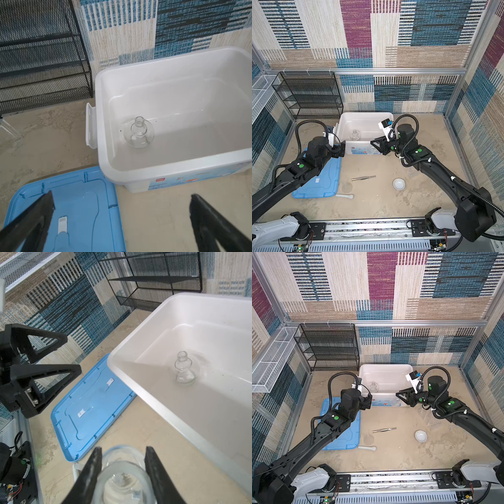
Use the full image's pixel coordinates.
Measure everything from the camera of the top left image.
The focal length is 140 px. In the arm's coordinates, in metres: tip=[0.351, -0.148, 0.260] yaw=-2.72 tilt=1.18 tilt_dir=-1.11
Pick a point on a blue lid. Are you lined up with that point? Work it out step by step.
Blue lid: at (80, 207)
Going straight down, the gripper lands at: (131, 235)
Offset right in the picture ≈ -0.111 m
Offset up in the picture ≈ 0.049 m
Picture right, in the arm's axes = (cos(yaw), sin(yaw)) = (cos(-2.72), sin(-2.72)) = (-0.912, -0.409)
Picture up, in the arm's axes = (-sin(yaw), cos(yaw)) = (0.409, -0.912)
Move = offset right * picture right + offset up * picture up = -0.111 * (-0.912, -0.409) + 0.049 * (0.409, -0.912) = (0.121, 0.001) m
New position = tip + move = (0.351, -0.148) + (0.121, 0.001) = (0.472, -0.147) m
Length of the move = sqrt(0.121^2 + 0.001^2) = 0.121 m
Lined up (within 0.02 m)? 0.121 >= 0.02, so no
